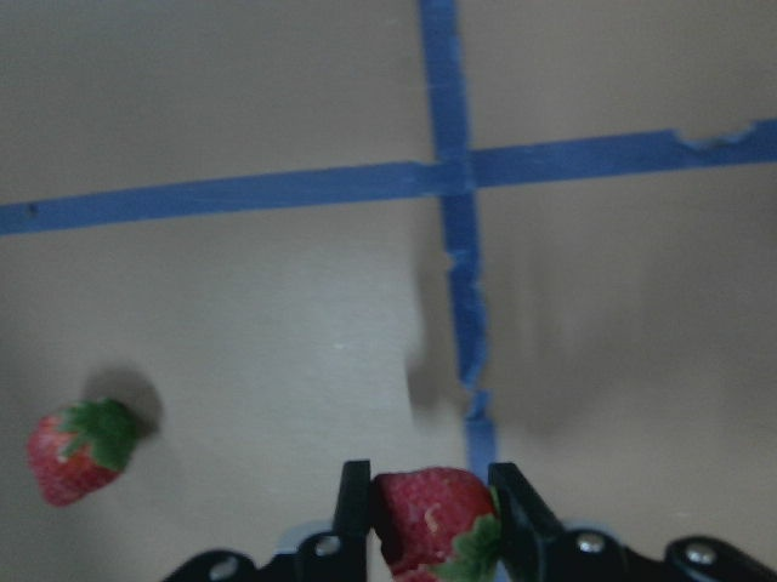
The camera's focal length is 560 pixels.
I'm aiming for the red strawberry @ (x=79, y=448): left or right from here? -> In the photo, the red strawberry @ (x=79, y=448) is found to the left of the gripper.
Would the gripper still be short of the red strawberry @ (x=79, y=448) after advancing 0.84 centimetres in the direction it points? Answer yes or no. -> Yes
